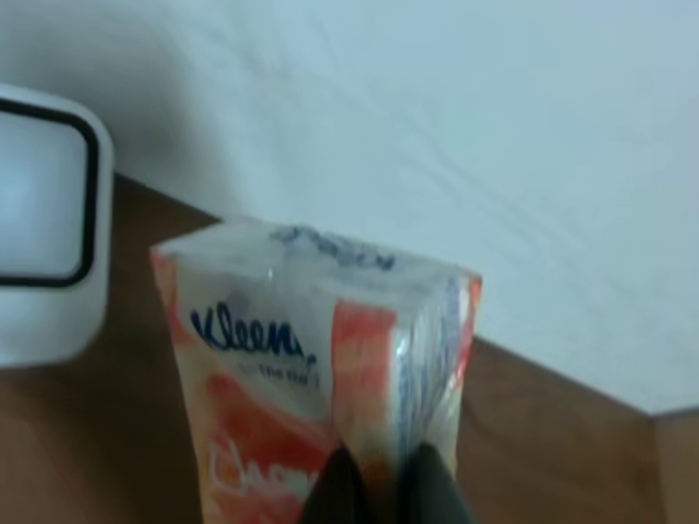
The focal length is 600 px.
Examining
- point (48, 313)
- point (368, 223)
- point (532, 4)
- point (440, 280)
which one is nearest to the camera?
point (440, 280)

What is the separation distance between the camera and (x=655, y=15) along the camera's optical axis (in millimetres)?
258

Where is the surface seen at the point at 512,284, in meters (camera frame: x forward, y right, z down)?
(0.478, 0.132, 0.018)

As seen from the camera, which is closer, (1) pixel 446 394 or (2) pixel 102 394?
(1) pixel 446 394

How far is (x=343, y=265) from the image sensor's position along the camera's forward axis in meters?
0.101

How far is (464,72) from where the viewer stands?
0.963 feet

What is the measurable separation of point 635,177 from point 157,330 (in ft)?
1.017

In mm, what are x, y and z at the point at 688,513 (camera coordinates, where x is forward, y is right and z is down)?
(699, 417, 309)

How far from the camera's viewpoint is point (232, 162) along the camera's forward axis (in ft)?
1.194

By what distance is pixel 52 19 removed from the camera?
282 mm

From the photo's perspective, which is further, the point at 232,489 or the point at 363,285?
the point at 232,489

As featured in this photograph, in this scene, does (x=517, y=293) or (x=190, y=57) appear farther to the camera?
(x=517, y=293)

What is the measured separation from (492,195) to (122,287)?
23.9 cm

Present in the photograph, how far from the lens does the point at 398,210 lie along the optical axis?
1.303 ft

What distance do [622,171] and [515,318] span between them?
0.696 feet

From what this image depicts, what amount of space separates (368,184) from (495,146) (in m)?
0.082

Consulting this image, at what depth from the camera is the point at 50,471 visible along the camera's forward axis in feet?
1.034

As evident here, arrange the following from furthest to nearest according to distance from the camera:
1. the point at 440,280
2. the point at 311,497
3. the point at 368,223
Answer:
1. the point at 368,223
2. the point at 440,280
3. the point at 311,497

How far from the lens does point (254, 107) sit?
1.058ft

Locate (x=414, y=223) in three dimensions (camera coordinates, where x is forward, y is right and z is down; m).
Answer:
(0.409, 0.045, -0.026)

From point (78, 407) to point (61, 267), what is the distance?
3.78 inches

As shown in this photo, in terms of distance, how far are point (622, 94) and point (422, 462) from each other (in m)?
0.276

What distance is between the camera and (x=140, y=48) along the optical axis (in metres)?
0.293
